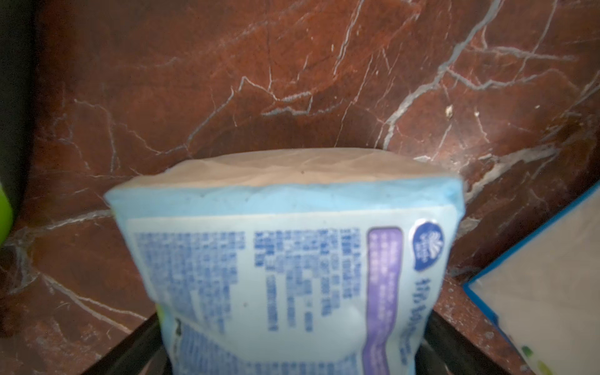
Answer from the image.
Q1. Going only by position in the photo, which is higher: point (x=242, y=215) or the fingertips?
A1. Point (x=242, y=215) is higher in the photo.

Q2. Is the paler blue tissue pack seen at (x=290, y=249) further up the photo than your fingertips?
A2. Yes.

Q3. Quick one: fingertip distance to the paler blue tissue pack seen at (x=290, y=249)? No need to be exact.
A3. Right now, the paler blue tissue pack seen at (x=290, y=249) is 6 cm from the gripper tips.

